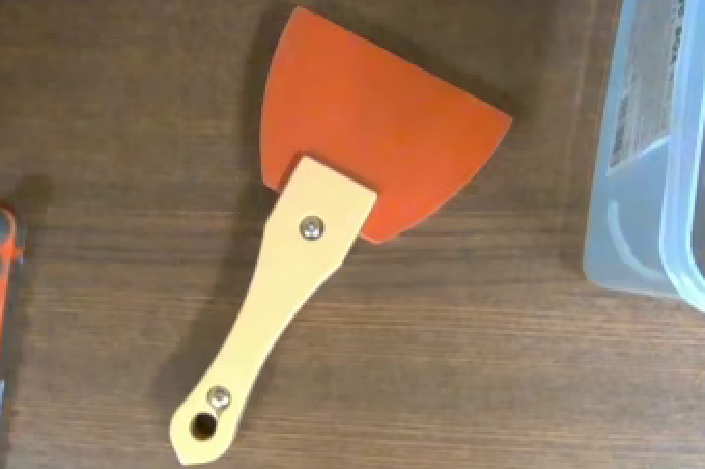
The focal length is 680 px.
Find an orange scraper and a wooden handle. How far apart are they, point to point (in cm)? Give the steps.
Orange scraper: at (380, 138), depth ≈ 26.8 cm
Wooden handle: at (324, 202), depth ≈ 26.4 cm
Gap across the image ≈ 3.4 cm
Depth gap = 26.8 - 26.4 = 0.4 cm
Straight-line distance = √(gap across the image² + depth gap²) = √(3.4² + 0.4²) = 3.4 cm
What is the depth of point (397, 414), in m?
0.28
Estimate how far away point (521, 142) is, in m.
0.28
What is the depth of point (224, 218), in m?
0.28
